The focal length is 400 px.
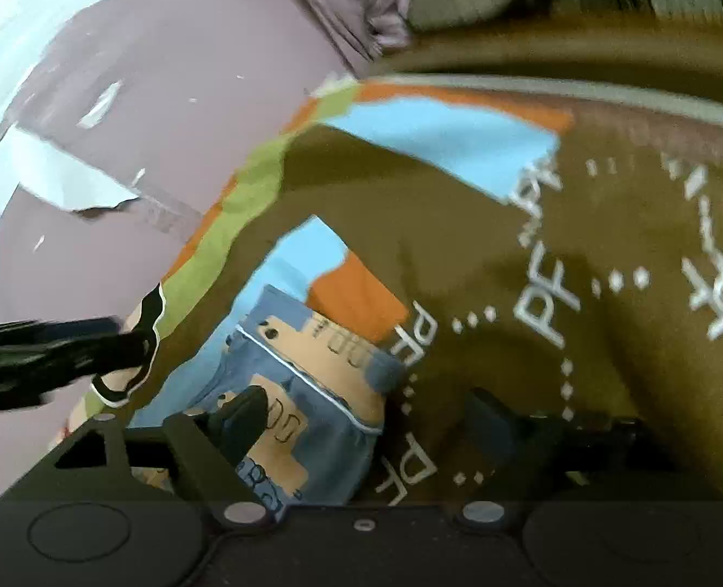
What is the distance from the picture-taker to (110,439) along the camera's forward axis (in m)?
0.071

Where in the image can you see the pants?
(306, 401)

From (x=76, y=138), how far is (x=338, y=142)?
0.335m

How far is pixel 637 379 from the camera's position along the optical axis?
103 millimetres

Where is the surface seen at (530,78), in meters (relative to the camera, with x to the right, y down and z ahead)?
(0.127, -0.162, 0.256)

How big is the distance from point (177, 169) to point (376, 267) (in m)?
0.343

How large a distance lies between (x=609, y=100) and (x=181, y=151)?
1.454 ft

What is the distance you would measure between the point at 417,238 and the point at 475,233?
37mm

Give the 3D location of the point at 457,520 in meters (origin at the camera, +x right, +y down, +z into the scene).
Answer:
(0.014, 0.033, 0.051)

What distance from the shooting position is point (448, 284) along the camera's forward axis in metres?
0.187

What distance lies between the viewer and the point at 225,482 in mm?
62

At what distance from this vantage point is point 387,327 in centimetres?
20.3

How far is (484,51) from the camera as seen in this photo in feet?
0.918

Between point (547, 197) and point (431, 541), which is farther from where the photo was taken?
point (547, 197)

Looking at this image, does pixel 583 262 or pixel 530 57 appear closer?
pixel 583 262

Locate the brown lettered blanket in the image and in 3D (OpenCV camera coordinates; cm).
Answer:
(605, 271), at (8.4, -0.8, 12.1)

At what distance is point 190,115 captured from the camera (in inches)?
16.70

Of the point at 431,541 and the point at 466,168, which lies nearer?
the point at 431,541

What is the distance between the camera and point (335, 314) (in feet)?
0.759
